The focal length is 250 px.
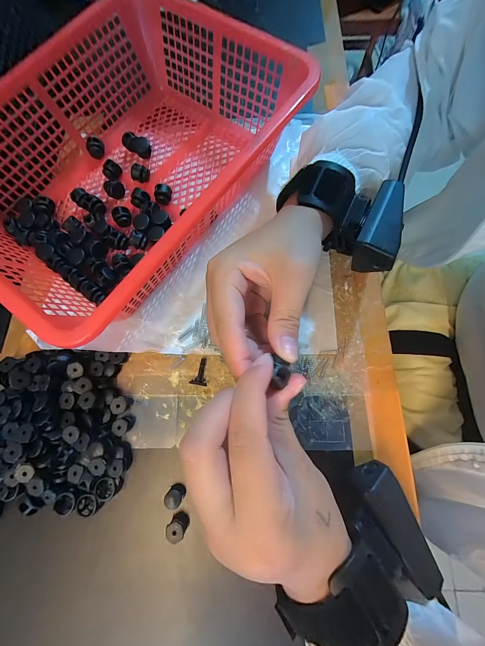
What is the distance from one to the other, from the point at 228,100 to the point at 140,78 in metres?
0.11

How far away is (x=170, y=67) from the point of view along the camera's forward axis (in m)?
0.27

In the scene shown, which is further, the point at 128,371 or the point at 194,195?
the point at 194,195

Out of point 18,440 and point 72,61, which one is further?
point 72,61

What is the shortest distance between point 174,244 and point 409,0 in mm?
1237

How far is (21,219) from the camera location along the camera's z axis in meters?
0.25

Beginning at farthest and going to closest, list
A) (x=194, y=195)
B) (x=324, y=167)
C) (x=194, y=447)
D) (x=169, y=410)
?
1. (x=194, y=195)
2. (x=169, y=410)
3. (x=324, y=167)
4. (x=194, y=447)

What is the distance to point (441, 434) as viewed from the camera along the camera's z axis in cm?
27.9

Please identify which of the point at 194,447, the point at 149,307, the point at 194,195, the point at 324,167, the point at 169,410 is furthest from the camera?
the point at 194,195

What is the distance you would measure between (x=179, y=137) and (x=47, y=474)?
1.127 feet

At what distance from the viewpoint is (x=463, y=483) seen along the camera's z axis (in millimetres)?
218

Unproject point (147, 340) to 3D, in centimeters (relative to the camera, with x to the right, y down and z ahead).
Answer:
(-8.7, 1.6, 22.6)

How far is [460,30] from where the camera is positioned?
0.18 metres

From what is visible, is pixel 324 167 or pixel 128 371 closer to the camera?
pixel 324 167

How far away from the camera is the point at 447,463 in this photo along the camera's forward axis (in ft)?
0.77

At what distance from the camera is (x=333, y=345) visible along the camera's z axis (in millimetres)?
221

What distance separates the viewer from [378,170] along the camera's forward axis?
0.651 ft

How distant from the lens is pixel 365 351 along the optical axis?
0.22 meters

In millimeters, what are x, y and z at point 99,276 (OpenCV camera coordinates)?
(-130, -42, 224)

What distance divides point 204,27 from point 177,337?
281 millimetres

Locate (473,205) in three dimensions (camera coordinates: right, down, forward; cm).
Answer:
(19.8, -10.1, 21.2)

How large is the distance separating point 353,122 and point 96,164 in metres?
0.26

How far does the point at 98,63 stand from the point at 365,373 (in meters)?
0.39
